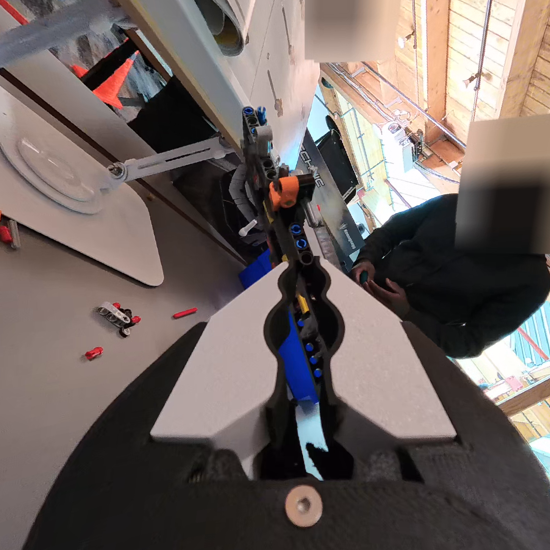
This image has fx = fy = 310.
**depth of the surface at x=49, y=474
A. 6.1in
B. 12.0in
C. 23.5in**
A

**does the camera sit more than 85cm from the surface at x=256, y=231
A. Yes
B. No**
B

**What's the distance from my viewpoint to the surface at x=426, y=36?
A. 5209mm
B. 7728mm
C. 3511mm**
C

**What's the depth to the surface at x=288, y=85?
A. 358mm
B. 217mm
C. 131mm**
A

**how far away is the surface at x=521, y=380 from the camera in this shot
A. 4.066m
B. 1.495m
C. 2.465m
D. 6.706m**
A

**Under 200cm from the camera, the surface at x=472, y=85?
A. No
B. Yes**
A

